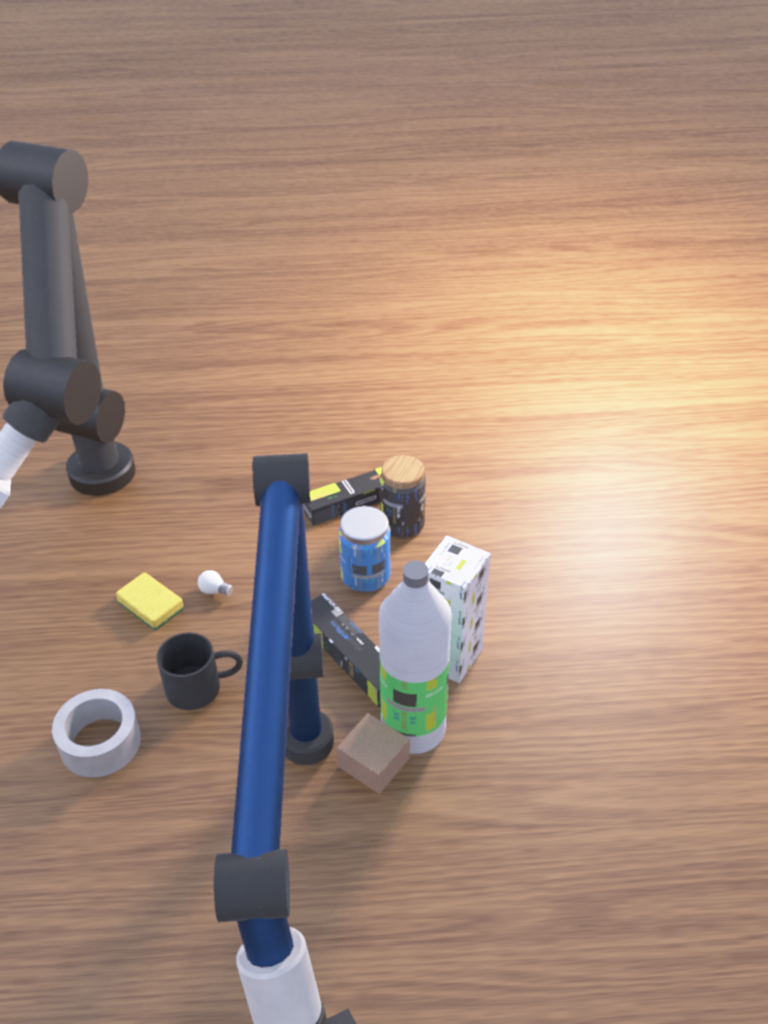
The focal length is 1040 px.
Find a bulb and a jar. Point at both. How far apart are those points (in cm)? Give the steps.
Bulb: at (213, 584), depth ≈ 157.0 cm
Jar: at (364, 549), depth ≈ 152.2 cm
Difference in the image plane ≈ 23.6 cm
Depth difference = 157.0 − 152.2 = 4.8 cm
Straight-line distance = √(difference in the image plane² + depth difference²) = √(23.6² + 4.8²) = 24.1 cm
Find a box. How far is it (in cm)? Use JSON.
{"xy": [343, 497], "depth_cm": 169.5}
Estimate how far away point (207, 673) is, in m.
1.406
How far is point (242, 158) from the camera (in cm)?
269.6
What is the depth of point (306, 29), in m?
3.386
